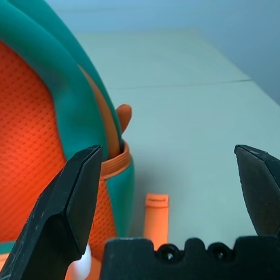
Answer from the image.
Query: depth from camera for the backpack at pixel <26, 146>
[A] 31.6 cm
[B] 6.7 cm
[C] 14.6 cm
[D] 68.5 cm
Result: C
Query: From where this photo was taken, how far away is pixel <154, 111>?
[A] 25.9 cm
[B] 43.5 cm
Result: B
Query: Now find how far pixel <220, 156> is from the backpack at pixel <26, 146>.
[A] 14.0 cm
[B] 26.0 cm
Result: B
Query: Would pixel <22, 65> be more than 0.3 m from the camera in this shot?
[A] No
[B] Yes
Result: A
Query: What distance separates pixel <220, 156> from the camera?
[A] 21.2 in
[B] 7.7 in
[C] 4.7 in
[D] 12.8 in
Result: D
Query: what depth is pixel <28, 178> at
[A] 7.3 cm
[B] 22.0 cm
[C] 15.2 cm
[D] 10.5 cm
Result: C
